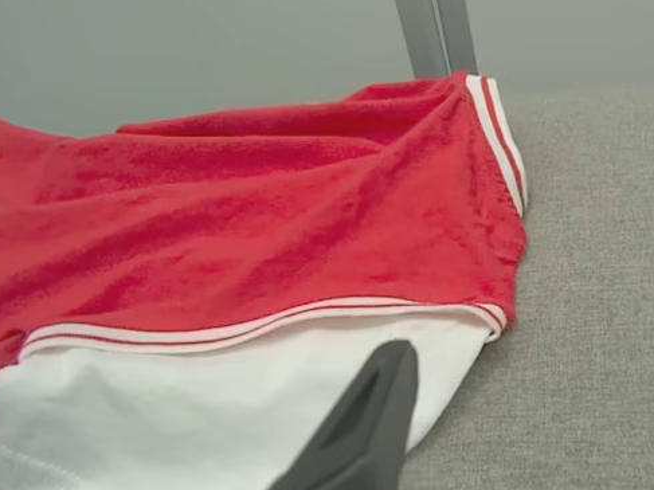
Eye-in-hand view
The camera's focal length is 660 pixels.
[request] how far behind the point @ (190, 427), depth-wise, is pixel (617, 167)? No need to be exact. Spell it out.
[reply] three inches
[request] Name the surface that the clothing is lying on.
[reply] A grey fabric surface.
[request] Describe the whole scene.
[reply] Red fabric with striped trim lies over white fabric on a grey woven surface. A dark gripper finger reaches in from the bottom edge. Behind is a plain pale grey background with a grey vertical strip near the top.
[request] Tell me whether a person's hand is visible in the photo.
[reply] No, there isn't one in view.
